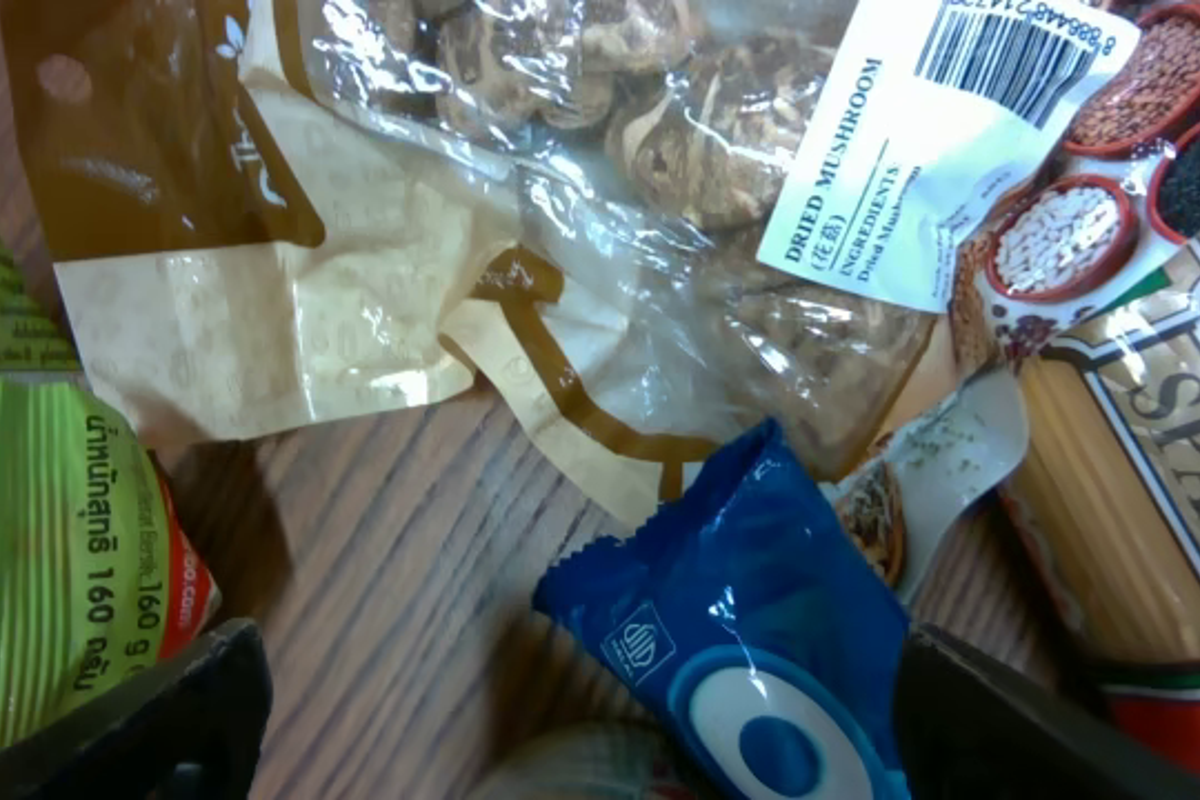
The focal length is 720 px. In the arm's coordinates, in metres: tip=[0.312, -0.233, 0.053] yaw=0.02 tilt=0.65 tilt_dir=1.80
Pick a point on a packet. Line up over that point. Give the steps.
Packet: pixel (101, 590)
Spot straight below the gripper: (598, 637)
Offset right in the picture: about -0.090 m
Offset up in the picture: about 0.007 m
Picture right, in the arm's axes = (cos(yaw), sin(yaw)) = (cos(0.02), sin(0.02)) = (1.000, 0.020)
Picture up, in the arm's axes = (-sin(yaw), cos(yaw)) = (-0.020, 1.000)
Move = offset right * picture right + offset up * picture up = -0.090 * (1.000, 0.020) + 0.007 * (-0.020, 1.000) = (-0.090, 0.005) m
Goal = tip + move = (0.312, -0.233) + (-0.090, 0.005) = (0.222, -0.228) m
Length of the move = sqrt((-0.090)^2 + 0.005^2) = 0.090 m
Already lined up (within 0.02 m)? 0.090 >= 0.02, so no
